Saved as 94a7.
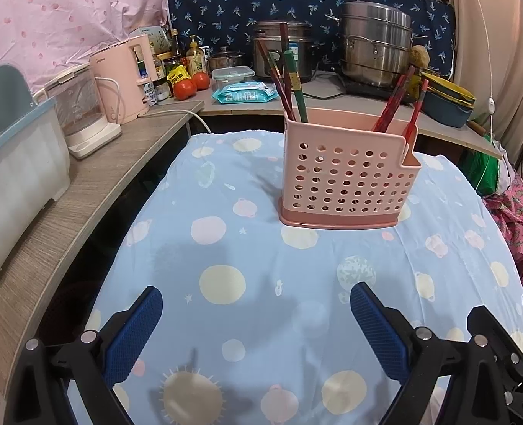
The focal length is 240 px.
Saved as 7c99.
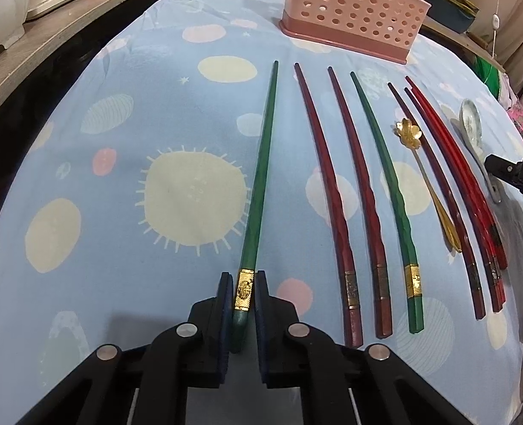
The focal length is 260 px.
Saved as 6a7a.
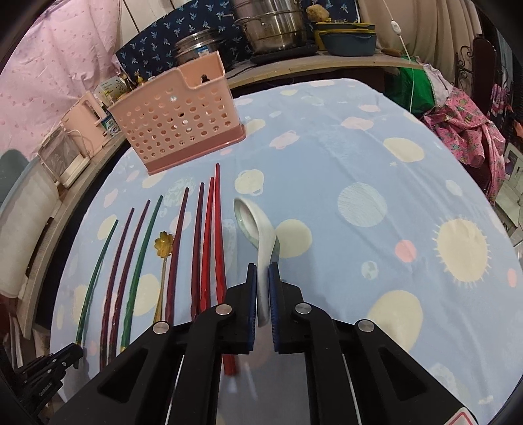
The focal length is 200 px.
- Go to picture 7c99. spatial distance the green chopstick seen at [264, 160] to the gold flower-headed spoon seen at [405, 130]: 13.1 centimeters
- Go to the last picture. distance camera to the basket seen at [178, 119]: 24.9 centimeters
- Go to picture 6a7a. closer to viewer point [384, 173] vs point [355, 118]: point [384, 173]
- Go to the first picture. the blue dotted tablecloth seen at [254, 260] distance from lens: 28.2 centimeters
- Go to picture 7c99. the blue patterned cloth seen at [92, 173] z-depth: 14.3 centimeters
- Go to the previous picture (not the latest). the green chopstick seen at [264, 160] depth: 16.2 centimeters
